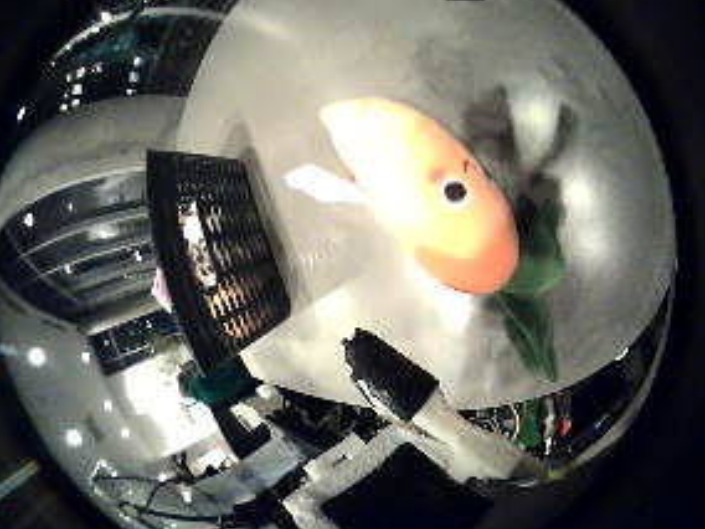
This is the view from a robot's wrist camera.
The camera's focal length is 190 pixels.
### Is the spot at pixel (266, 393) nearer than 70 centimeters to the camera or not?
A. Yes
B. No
B. No

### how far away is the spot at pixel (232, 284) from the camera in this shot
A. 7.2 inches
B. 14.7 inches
A. 7.2 inches

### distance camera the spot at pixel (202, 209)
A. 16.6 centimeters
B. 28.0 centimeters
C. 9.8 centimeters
A. 16.6 centimeters

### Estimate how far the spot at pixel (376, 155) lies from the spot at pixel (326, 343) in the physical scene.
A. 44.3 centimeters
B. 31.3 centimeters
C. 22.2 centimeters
C. 22.2 centimeters

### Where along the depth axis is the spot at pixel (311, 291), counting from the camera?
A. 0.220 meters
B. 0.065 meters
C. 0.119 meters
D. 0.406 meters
A. 0.220 meters

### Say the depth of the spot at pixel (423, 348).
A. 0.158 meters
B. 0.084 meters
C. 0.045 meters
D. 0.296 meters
A. 0.158 meters

